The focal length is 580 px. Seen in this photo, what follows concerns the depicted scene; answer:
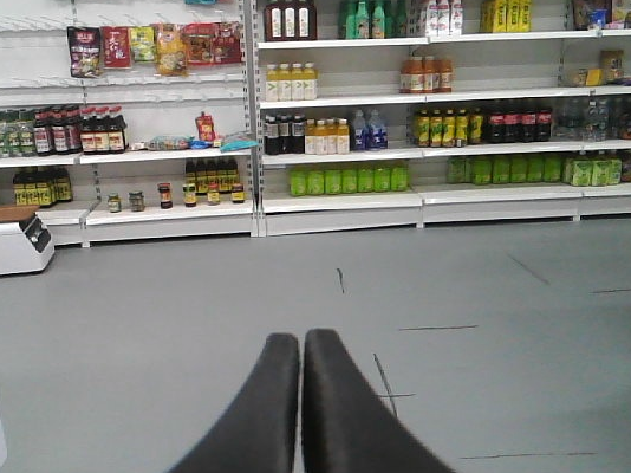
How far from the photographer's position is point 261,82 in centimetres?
323.5

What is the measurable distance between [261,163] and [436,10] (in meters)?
1.212

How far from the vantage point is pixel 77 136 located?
3.055 m

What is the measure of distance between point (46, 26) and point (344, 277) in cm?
206.6

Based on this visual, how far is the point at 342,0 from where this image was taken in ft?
10.459

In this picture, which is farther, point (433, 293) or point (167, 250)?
point (167, 250)

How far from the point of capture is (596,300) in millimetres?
2343

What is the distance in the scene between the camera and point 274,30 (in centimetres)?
294.9

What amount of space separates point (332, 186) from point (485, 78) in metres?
1.092

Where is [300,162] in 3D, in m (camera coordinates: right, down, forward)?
(-0.079, -0.400, 3.147)

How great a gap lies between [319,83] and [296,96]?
1.122 feet

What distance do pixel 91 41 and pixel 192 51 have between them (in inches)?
20.55

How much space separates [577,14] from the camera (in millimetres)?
3277

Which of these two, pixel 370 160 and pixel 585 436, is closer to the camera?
pixel 585 436

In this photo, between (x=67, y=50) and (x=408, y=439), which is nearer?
(x=408, y=439)

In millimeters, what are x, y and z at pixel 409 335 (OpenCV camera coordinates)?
(333, 350, 2094)

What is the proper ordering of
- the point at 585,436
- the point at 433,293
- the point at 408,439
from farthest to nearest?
the point at 433,293 → the point at 585,436 → the point at 408,439

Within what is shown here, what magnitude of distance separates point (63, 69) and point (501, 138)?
2.463 meters

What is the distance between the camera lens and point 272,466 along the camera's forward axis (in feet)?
0.261

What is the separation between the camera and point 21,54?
3108mm

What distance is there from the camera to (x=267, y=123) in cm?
316.2

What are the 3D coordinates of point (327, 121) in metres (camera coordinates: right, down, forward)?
(0.068, -0.626, 3.160)

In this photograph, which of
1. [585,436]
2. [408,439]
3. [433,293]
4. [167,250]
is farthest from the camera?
[167,250]
